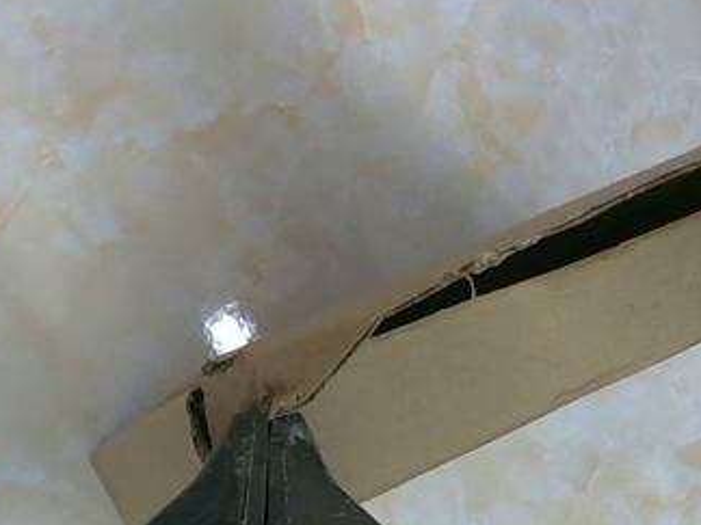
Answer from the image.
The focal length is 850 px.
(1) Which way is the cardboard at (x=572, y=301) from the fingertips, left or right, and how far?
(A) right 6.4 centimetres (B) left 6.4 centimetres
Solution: A
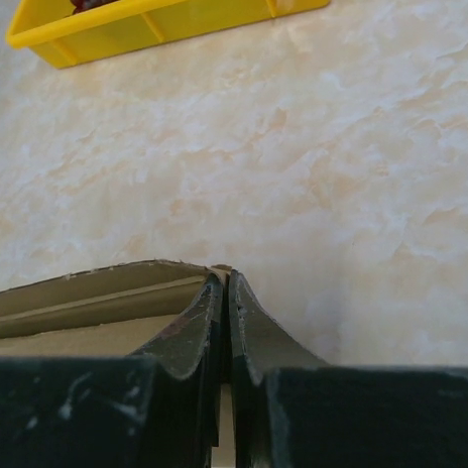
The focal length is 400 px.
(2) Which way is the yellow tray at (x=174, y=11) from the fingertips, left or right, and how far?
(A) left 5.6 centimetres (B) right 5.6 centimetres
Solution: A
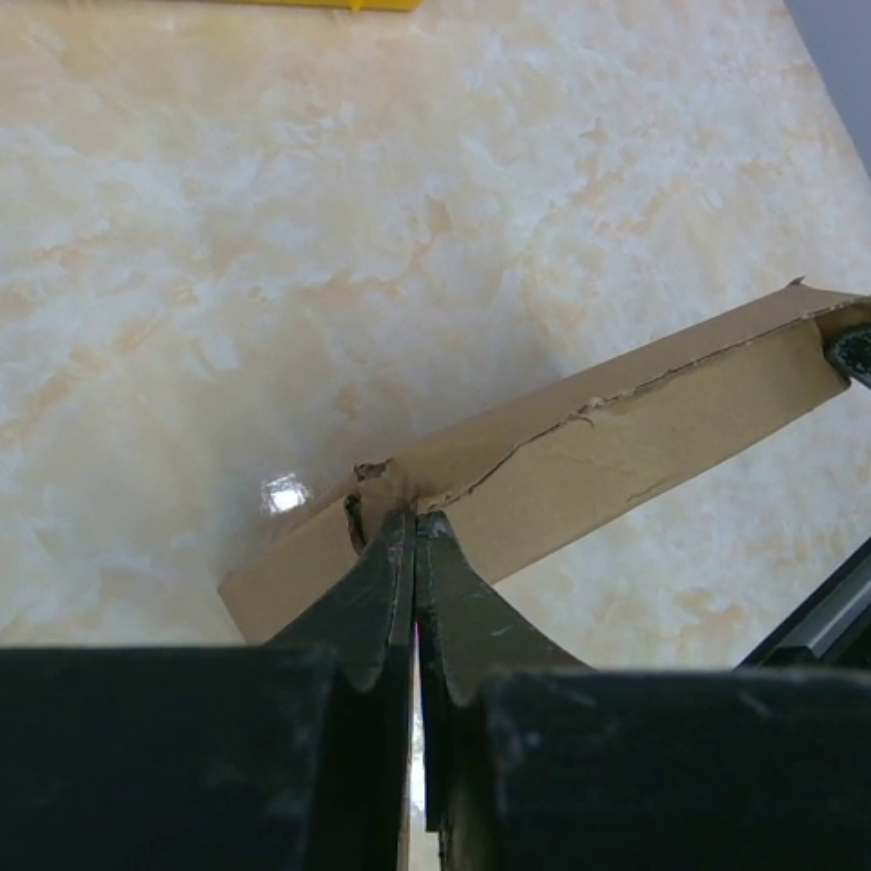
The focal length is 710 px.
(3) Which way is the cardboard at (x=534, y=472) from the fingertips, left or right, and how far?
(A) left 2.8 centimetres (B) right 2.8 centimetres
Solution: B
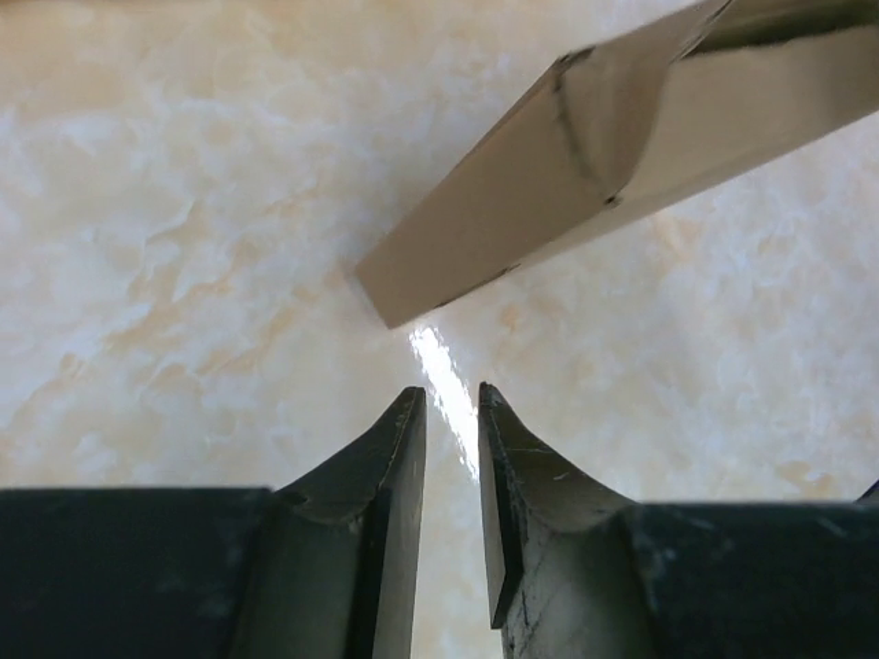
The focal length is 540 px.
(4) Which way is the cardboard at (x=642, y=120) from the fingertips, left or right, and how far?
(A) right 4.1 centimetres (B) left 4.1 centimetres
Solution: A
